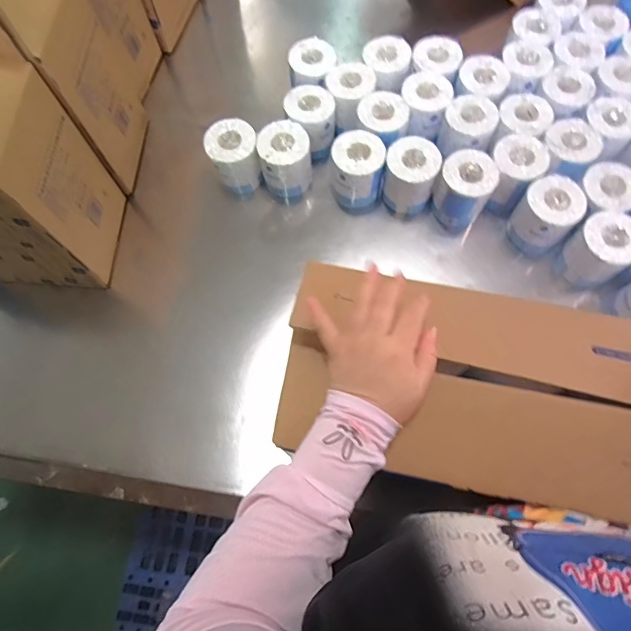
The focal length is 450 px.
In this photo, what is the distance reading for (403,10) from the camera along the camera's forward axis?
1367 mm

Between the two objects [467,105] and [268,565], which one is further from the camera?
[467,105]

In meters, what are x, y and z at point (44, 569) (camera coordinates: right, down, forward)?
(-0.874, 0.819, 1.449)

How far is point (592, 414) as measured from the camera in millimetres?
416

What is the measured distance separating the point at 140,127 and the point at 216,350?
51.1 centimetres

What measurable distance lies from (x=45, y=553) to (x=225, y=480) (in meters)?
1.184

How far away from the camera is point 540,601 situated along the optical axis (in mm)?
194

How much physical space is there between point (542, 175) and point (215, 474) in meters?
0.759

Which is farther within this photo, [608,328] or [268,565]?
[608,328]

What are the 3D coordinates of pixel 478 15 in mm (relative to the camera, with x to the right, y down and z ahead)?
(480, -885, 1324)

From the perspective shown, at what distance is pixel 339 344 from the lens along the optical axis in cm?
40.4

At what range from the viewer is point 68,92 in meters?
0.702

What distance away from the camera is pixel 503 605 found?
0.195 m

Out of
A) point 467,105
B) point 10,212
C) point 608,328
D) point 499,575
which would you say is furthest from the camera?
point 467,105

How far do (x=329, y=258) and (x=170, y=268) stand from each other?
0.418 metres

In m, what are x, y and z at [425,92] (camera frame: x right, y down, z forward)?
(0.213, -0.432, 0.872)

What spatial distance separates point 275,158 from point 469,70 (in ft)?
1.409

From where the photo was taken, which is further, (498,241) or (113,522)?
(113,522)

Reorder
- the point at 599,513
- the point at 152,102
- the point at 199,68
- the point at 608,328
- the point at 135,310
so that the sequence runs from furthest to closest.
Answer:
the point at 199,68 → the point at 152,102 → the point at 135,310 → the point at 608,328 → the point at 599,513

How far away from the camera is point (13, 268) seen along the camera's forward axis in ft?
2.672

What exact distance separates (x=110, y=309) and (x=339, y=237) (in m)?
0.490

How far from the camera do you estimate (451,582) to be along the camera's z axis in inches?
8.45

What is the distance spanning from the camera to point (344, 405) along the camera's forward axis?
1.291ft
